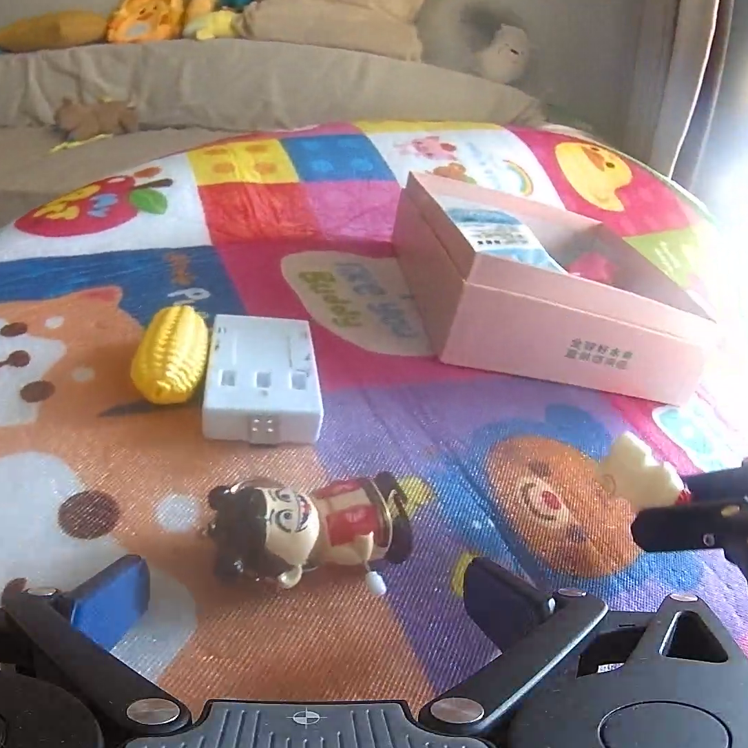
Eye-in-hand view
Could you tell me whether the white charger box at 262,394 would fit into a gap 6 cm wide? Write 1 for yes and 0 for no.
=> 1
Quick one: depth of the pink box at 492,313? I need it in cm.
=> around 25.7 cm
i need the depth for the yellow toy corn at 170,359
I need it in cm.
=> around 20.6 cm
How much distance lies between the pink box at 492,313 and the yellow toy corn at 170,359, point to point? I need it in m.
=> around 0.167 m
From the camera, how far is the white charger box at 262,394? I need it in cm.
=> around 21.0 cm
